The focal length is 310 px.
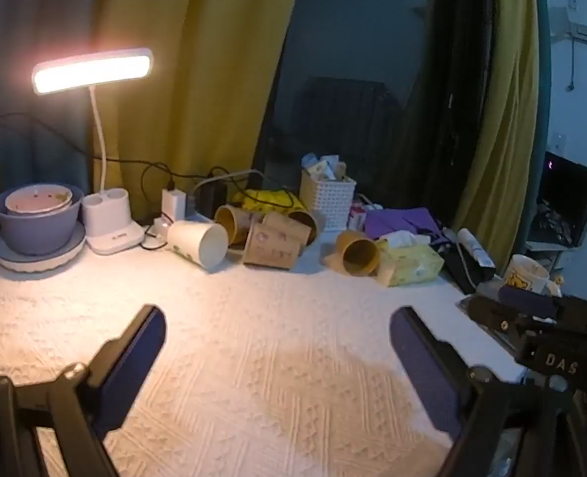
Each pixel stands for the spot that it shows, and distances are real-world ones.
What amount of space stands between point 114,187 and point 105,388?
0.51m

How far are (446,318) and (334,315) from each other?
196mm

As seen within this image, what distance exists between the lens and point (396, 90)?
3.328ft

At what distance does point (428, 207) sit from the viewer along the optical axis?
1.18 metres

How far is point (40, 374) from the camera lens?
204 mm

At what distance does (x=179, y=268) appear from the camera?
17.75 inches

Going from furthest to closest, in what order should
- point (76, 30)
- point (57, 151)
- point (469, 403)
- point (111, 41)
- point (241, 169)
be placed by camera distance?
1. point (241, 169)
2. point (57, 151)
3. point (111, 41)
4. point (76, 30)
5. point (469, 403)

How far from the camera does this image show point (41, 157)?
0.39 meters

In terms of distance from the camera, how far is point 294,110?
0.81 metres

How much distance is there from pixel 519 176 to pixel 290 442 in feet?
4.11

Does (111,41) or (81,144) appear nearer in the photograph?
(111,41)

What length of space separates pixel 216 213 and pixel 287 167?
0.32m

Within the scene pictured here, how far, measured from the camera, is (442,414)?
7.2 centimetres

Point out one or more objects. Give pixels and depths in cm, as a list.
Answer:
- white cup [198,242]: 43.3 cm

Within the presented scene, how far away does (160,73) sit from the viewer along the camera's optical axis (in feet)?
1.41

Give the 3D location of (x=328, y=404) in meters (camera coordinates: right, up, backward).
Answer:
(0.038, -0.172, -0.280)

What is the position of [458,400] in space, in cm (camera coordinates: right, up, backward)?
(4.6, -4.4, -6.6)

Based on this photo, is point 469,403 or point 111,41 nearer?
point 469,403
